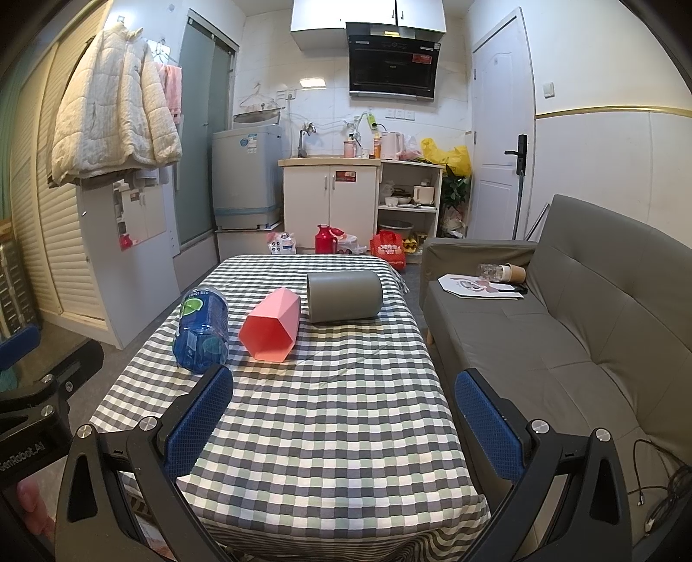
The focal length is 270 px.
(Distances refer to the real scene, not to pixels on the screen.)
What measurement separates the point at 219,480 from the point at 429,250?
3.505 ft

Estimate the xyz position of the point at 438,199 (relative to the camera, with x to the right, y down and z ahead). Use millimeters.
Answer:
(737, -729, 1953)

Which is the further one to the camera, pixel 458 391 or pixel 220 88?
pixel 220 88

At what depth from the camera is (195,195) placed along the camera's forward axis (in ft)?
5.451

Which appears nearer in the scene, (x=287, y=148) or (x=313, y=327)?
(x=313, y=327)

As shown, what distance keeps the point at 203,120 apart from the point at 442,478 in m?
2.330

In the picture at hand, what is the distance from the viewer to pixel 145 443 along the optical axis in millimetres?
50

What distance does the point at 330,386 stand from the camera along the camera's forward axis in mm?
274

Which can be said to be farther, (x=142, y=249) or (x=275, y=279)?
(x=142, y=249)

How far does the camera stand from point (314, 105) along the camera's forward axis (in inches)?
76.33

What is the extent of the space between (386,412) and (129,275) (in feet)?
4.667

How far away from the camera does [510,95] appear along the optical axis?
44.47 inches

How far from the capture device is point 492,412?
0.072 m

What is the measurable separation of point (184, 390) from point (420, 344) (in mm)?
301

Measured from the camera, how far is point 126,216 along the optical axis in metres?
0.965

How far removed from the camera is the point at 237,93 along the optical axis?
1877 mm

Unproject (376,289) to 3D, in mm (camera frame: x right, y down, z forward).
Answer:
(43, -1, 372)

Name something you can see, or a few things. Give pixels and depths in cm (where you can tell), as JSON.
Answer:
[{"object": "blue printed cup", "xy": [201, 331], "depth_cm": 25.7}, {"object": "pink hexagonal cup", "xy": [271, 324], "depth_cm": 28.8}, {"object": "grey sofa", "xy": [583, 329]}, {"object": "grey round cup", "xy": [344, 295], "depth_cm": 36.1}, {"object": "checked tablecloth", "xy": [329, 433], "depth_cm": 21.9}]
